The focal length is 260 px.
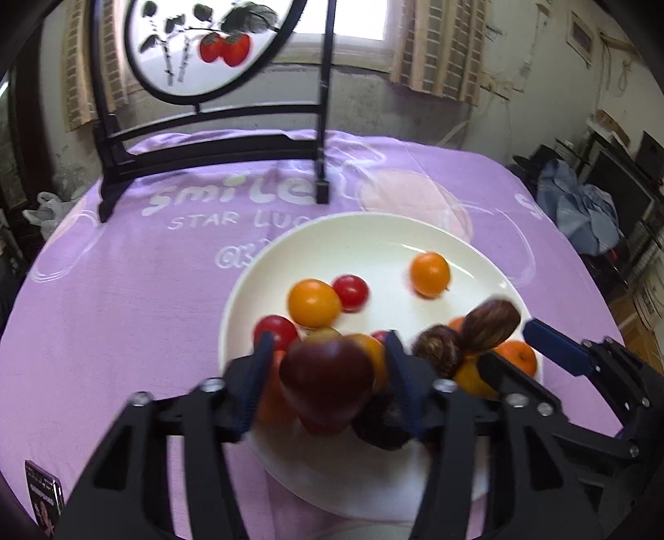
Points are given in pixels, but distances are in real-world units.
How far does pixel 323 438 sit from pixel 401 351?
0.087 meters

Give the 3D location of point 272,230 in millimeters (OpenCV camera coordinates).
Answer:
(-58, -45, 260)

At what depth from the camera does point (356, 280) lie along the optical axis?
19.3 cm

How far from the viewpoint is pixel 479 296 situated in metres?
0.217

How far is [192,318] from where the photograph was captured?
0.191m

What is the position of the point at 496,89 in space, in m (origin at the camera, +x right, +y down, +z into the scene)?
(0.718, -0.784, 0.691)

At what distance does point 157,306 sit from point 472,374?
0.250 metres

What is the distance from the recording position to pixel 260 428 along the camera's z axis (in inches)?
4.86

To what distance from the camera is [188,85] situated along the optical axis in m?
0.229

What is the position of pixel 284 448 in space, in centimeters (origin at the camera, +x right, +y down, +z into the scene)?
(-2.5, 10.2, 12.3)

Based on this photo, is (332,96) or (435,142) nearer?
(332,96)

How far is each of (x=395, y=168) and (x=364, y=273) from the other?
0.728 ft

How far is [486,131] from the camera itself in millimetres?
839

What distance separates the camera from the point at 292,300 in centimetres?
17.3

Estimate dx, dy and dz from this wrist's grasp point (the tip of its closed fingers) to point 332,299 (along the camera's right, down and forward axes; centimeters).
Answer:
(0.3, -1.7, 4.3)

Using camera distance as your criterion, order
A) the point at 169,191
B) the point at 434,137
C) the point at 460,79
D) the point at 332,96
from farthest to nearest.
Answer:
the point at 434,137 → the point at 332,96 → the point at 460,79 → the point at 169,191

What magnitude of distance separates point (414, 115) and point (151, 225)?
3.211 ft

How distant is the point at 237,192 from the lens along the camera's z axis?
11.90 inches

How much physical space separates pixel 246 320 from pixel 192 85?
0.306 m

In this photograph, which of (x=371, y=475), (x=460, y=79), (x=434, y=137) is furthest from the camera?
(x=434, y=137)

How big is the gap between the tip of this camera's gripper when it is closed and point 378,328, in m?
0.078

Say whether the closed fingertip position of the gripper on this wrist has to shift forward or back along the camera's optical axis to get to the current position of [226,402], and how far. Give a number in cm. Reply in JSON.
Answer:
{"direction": "back", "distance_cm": 5.8}

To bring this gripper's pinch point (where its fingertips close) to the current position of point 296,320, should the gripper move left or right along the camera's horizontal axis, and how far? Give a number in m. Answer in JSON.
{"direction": "left", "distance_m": 0.021}

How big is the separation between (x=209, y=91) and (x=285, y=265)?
25.1 cm

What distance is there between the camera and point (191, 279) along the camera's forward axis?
0.214 m

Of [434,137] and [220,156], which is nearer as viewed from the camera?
[220,156]

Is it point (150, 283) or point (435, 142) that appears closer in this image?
point (150, 283)
